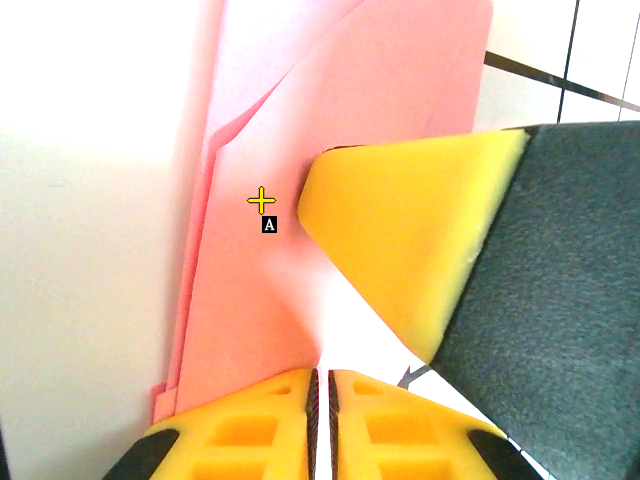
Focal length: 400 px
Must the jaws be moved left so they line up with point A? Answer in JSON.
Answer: {"value": true}
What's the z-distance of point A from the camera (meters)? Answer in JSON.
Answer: {"value_m": 0.075}
